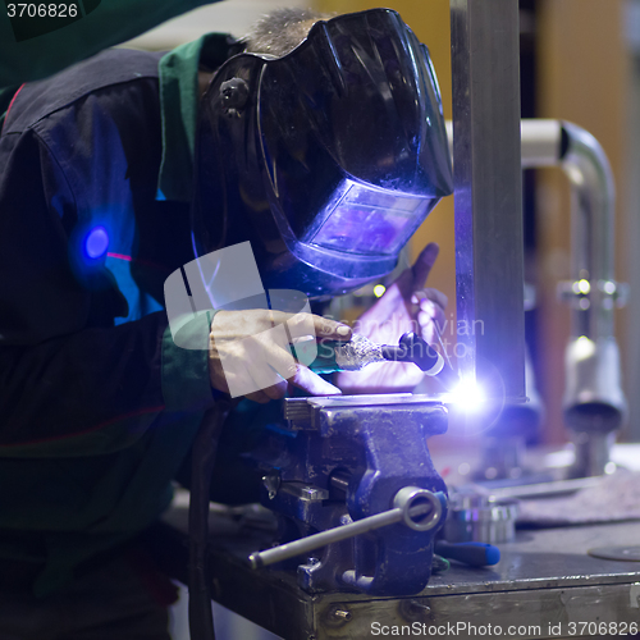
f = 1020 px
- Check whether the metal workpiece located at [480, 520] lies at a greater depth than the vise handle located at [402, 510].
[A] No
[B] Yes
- [B]
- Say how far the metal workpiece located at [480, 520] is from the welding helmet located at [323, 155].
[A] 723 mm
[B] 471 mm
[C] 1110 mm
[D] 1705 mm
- [B]
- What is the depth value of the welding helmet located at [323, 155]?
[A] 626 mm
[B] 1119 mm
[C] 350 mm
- [B]
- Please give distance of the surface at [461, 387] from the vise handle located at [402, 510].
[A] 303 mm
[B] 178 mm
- [B]
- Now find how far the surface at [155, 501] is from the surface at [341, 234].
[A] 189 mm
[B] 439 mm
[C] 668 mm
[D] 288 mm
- [B]
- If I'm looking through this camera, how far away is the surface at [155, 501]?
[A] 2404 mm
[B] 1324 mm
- [B]
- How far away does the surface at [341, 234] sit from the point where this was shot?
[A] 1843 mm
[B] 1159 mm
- [B]
